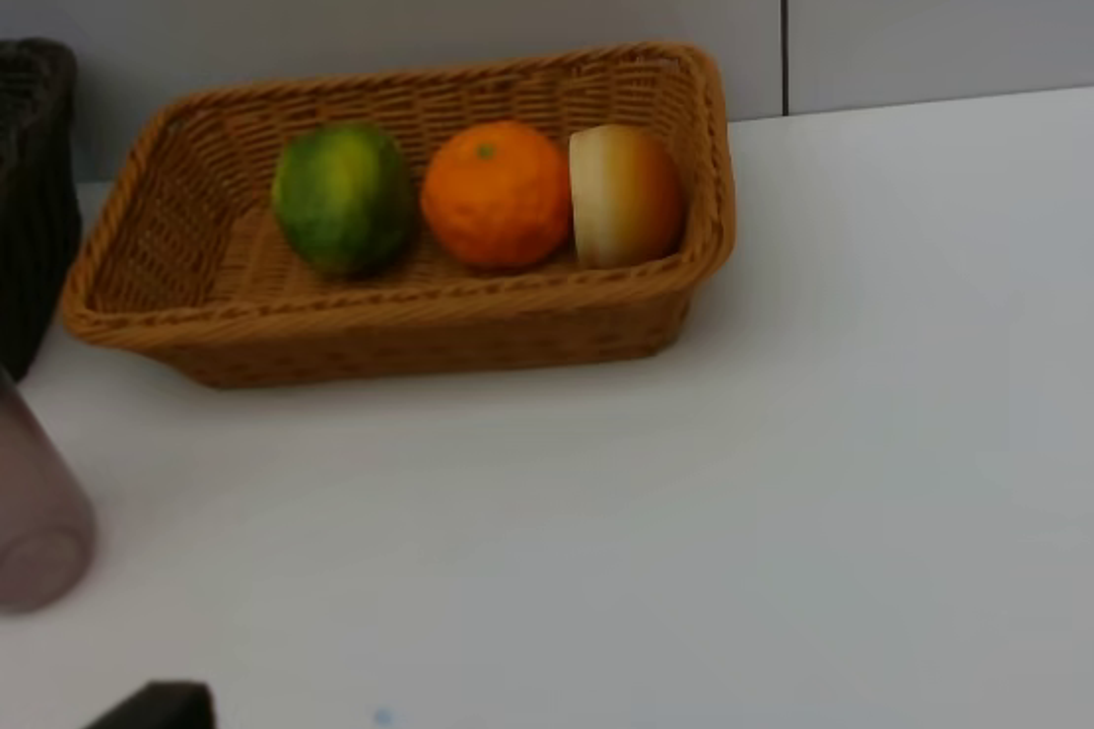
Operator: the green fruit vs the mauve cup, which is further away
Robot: The green fruit is more distant.
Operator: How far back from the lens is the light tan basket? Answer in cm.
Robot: It's about 44cm away.
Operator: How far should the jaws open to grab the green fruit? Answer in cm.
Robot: 6cm or so.
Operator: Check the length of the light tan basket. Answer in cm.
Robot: Around 26cm long.
